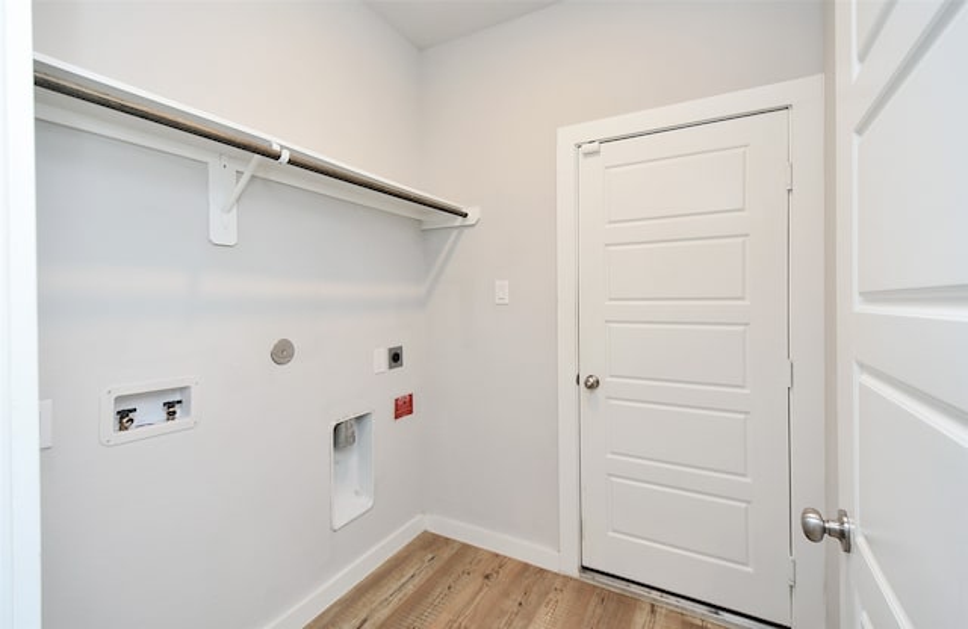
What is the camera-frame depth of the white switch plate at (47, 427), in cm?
101.4
